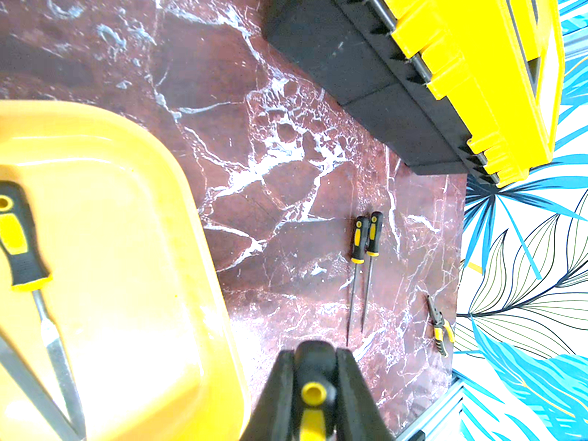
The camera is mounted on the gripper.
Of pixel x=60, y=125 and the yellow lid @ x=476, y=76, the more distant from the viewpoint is the yellow lid @ x=476, y=76.
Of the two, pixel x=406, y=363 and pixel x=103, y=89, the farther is pixel x=406, y=363.
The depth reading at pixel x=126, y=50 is 0.194 m.
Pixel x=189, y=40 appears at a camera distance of 0.216 m.
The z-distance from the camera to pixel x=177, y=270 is 0.215 m.
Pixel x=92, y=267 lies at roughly 0.187 m from the camera.
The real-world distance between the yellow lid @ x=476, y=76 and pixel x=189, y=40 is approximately 0.243 m.
